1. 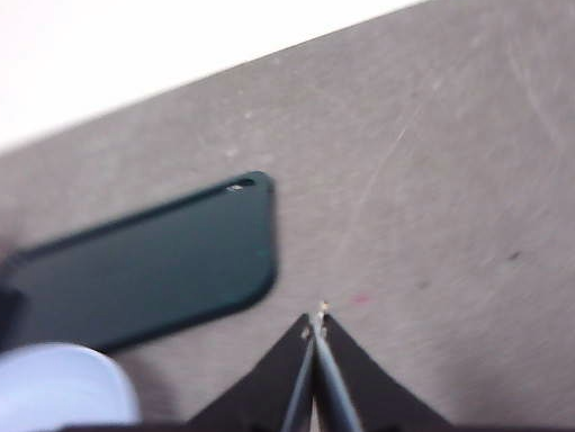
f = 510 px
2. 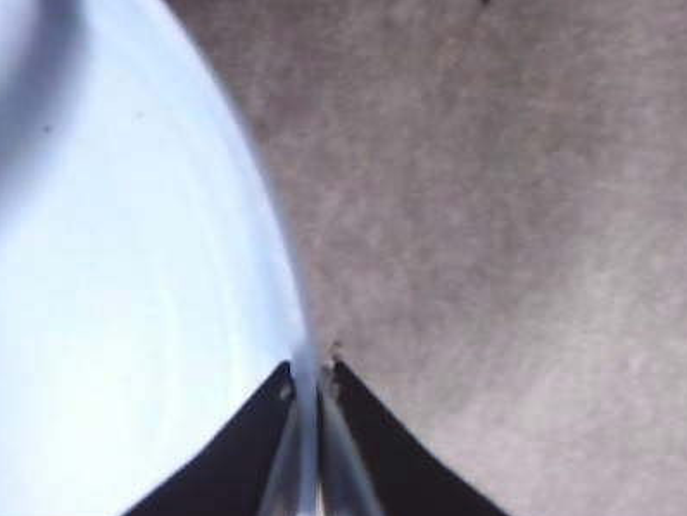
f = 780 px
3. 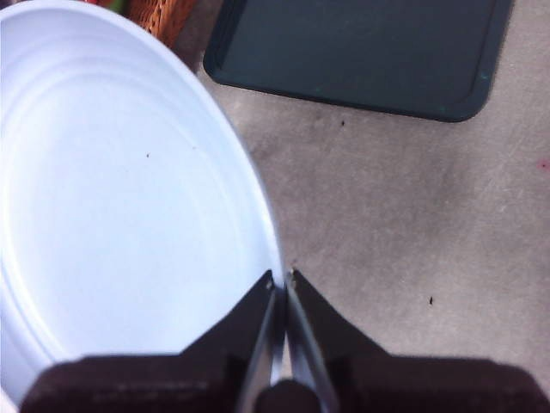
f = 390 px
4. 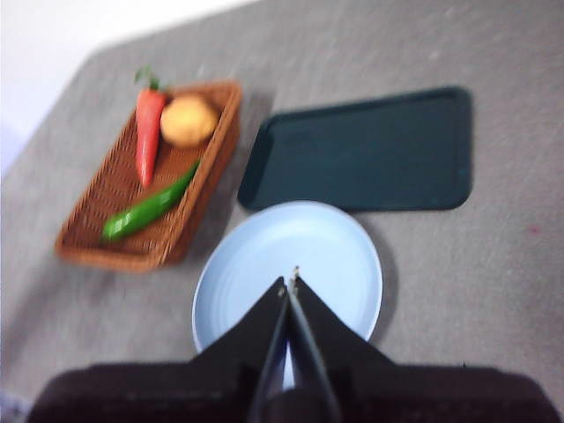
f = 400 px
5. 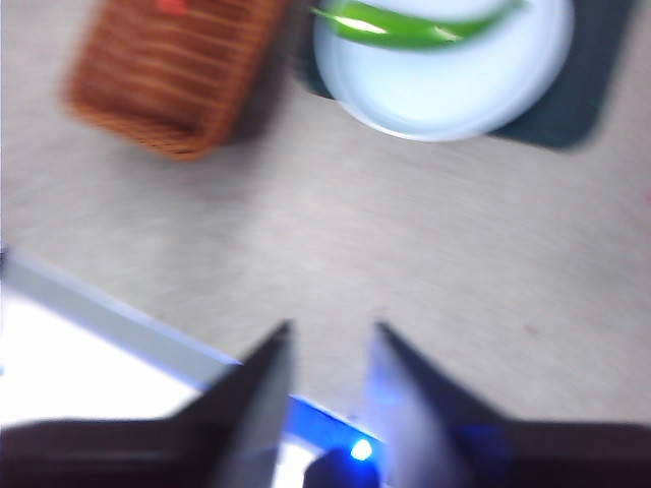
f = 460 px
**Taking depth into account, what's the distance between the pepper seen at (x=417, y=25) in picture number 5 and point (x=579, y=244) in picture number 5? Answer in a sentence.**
The distance of the pepper seen at (x=417, y=25) in picture number 5 from point (x=579, y=244) in picture number 5 is about 221 millimetres.

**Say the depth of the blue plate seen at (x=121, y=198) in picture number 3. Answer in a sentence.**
The distance from the camera to the blue plate seen at (x=121, y=198) in picture number 3 is 169 millimetres.

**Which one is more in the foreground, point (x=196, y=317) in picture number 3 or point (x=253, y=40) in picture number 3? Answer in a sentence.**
Between point (x=253, y=40) in picture number 3 and point (x=196, y=317) in picture number 3, the nearer to the camera turns out to be point (x=196, y=317) in picture number 3.

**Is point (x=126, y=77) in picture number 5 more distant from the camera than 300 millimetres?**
yes

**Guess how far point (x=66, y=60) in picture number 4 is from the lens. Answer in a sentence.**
The camera's distance to point (x=66, y=60) in picture number 4 comes out to 979 millimetres.

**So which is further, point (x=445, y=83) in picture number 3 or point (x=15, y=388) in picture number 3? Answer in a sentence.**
Comparing point (x=15, y=388) in picture number 3 and point (x=445, y=83) in picture number 3, the more distant object is point (x=445, y=83) in picture number 3.

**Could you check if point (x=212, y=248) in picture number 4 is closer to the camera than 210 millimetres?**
no

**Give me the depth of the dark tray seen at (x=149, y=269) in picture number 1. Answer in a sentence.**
Seen from the camera, the dark tray seen at (x=149, y=269) in picture number 1 lies at a depth of 394 millimetres.

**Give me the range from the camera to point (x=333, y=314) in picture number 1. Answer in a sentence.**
Seen from the camera, point (x=333, y=314) in picture number 1 lies at a depth of 292 millimetres.

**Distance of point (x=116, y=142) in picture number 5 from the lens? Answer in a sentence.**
Point (x=116, y=142) in picture number 5 is at a depth of 518 millimetres.

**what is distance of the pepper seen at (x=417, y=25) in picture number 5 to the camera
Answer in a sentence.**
As far as I can tell, the pepper seen at (x=417, y=25) in picture number 5 is 385 millimetres from the camera.

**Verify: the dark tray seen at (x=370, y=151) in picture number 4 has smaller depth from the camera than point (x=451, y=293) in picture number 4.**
no

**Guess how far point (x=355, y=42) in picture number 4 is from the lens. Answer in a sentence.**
From the lens, point (x=355, y=42) in picture number 4 is about 577 millimetres away.

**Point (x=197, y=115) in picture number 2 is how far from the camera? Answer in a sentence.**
The camera depth at point (x=197, y=115) in picture number 2 is 141 millimetres.

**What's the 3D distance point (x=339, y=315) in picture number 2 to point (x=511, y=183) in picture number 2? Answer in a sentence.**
The distance from point (x=339, y=315) in picture number 2 to point (x=511, y=183) in picture number 2 is 66 millimetres.

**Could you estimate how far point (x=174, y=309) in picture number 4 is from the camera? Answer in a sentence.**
Looking through the camera, point (x=174, y=309) in picture number 4 is about 462 millimetres away.

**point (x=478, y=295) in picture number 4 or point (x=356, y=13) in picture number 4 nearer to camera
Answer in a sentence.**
Between point (x=478, y=295) in picture number 4 and point (x=356, y=13) in picture number 4, the one that comes first in depth is point (x=478, y=295) in picture number 4.

